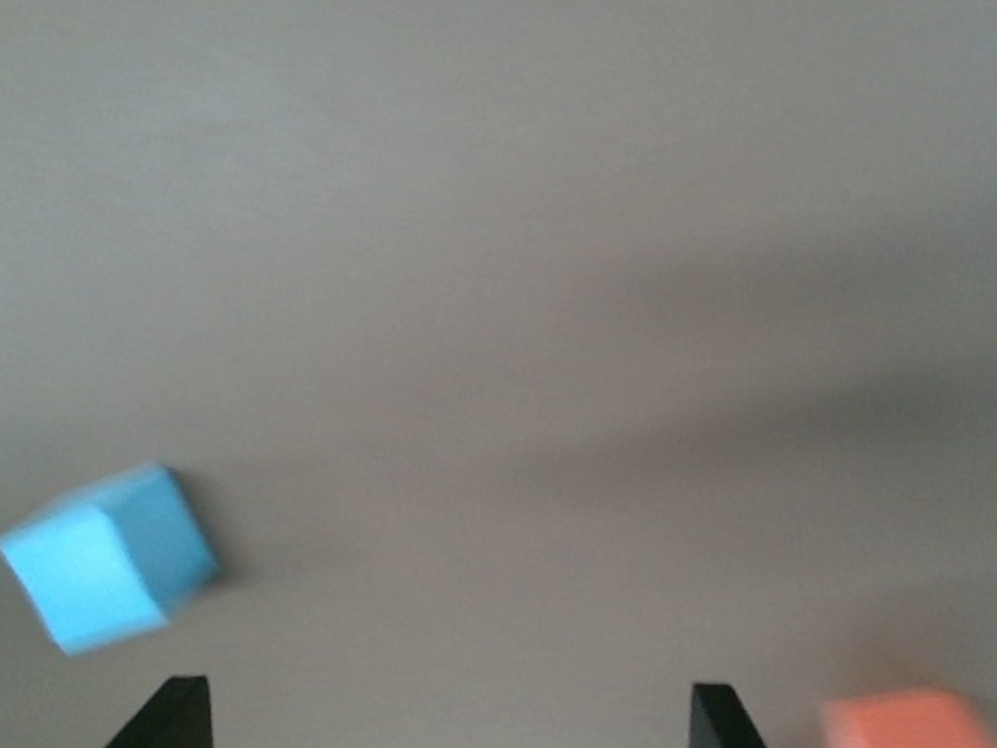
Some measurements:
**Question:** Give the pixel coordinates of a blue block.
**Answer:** (108,557)

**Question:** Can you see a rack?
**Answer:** no

